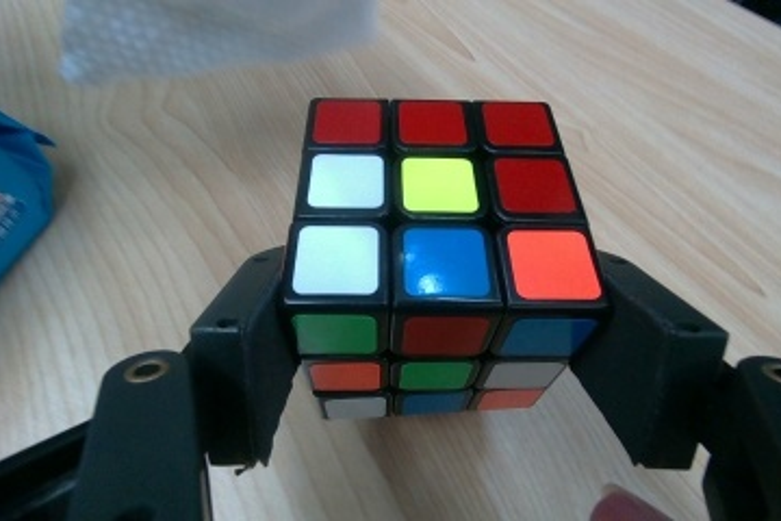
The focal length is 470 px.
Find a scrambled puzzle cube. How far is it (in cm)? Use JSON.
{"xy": [445, 298], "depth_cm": 7.0}
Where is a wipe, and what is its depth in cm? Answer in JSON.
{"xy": [144, 37], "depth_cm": 12.4}
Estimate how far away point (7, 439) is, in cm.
13.8
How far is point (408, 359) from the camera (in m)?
0.08
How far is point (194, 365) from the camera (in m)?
0.07
